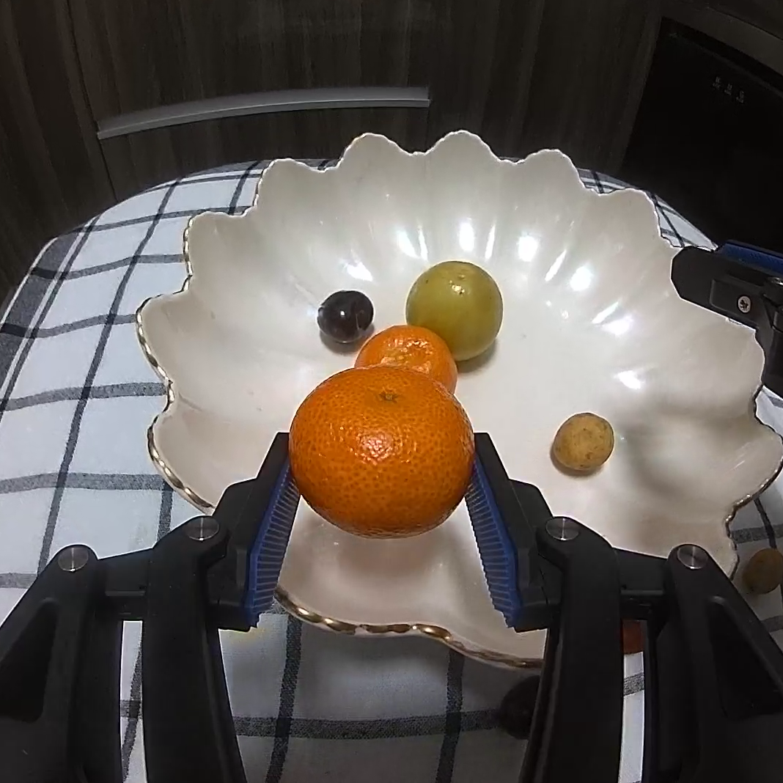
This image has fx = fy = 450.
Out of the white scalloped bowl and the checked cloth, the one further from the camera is the white scalloped bowl.
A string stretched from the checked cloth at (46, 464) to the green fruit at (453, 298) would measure 217 mm.
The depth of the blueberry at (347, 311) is 215 mm.
